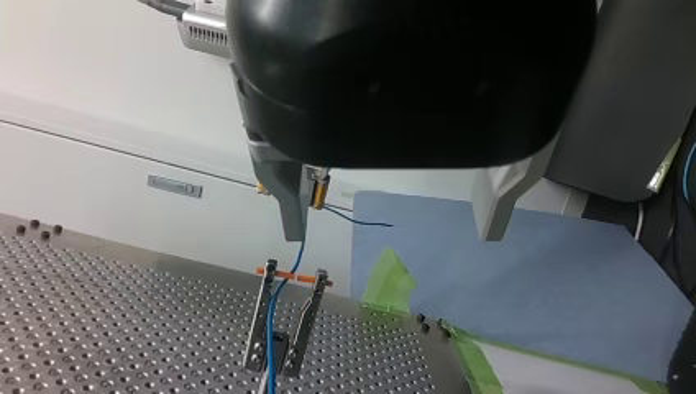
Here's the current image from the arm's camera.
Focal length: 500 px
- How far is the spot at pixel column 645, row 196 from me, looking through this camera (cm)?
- The depth is 110.2 cm.
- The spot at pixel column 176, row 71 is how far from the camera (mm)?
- Approximately 1264 mm.
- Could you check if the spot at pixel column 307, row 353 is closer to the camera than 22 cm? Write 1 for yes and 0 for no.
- 0
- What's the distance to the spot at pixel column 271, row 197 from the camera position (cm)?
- Approximately 111.6 cm.
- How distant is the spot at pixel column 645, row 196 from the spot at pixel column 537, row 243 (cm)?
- About 28.4 cm.
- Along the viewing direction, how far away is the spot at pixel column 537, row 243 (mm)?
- Its depth is about 1044 mm.
